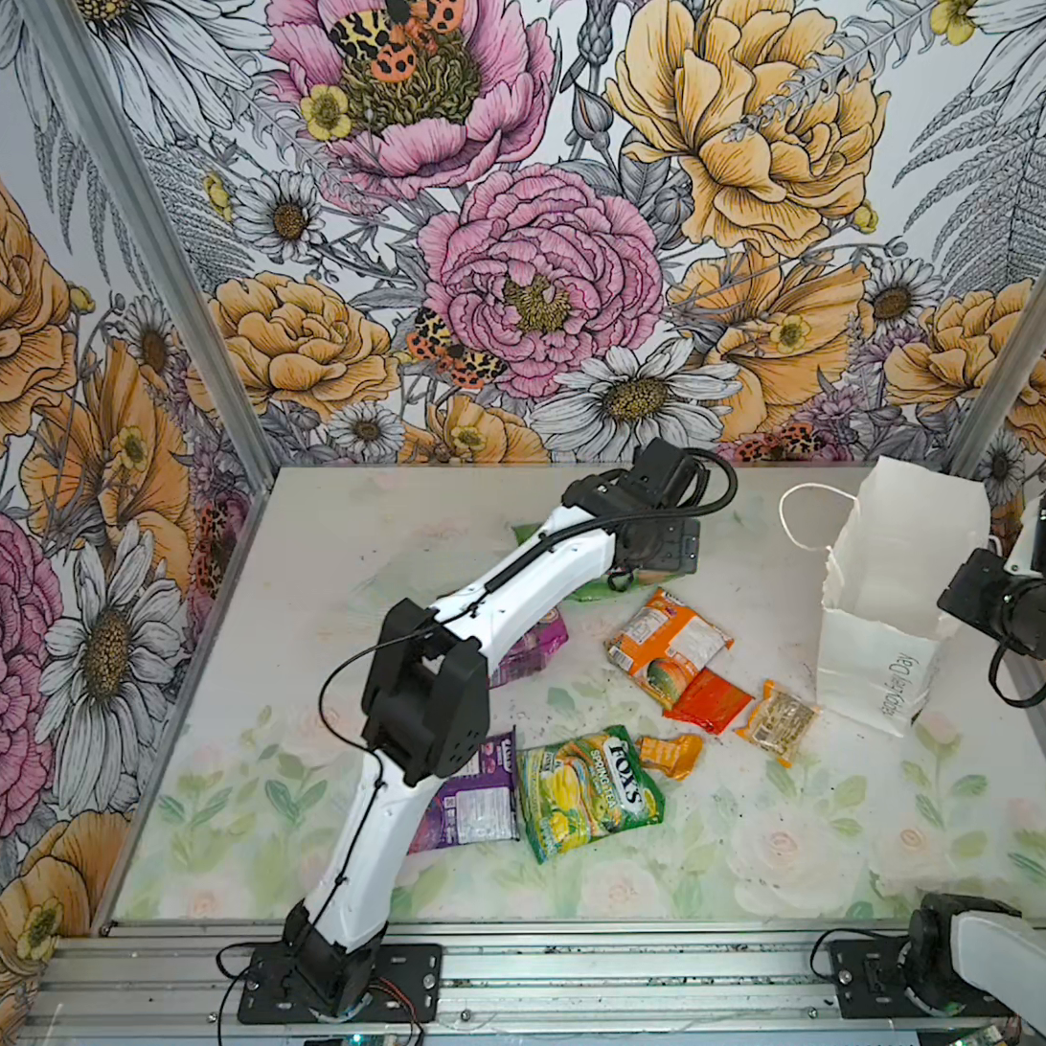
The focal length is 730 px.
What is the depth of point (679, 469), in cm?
75.0
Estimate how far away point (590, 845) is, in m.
0.834
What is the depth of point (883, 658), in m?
0.747
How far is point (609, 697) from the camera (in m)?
0.962
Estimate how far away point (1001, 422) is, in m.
1.165
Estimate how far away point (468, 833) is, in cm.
82.8
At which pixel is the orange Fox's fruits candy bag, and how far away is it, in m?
(665, 643), 0.981 m
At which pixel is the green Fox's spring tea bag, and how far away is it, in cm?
(572, 792), 85.2 cm
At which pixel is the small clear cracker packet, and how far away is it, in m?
(777, 720), 0.933 m
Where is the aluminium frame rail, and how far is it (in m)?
(541, 974), 0.770 m
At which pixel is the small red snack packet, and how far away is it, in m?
(708, 699), 0.943 m
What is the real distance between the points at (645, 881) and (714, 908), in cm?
8.0
